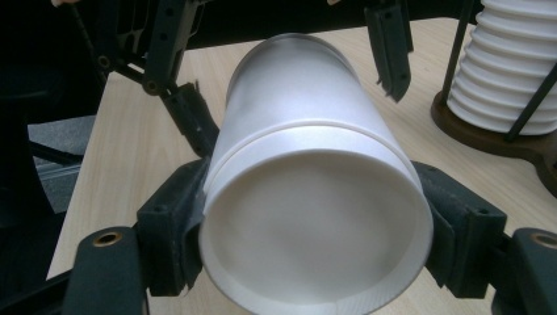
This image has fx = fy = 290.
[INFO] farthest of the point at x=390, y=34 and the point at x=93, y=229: the point at x=93, y=229
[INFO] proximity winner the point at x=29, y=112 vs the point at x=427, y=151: the point at x=427, y=151
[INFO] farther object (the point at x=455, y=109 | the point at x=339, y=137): the point at x=455, y=109
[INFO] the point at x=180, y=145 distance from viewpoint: 25.4 cm
